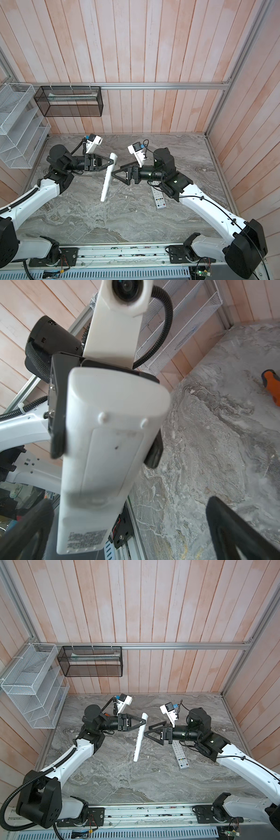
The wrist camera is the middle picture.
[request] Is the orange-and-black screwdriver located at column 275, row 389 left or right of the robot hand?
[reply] Right.
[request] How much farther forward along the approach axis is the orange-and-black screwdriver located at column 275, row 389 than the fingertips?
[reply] 0.284 m.
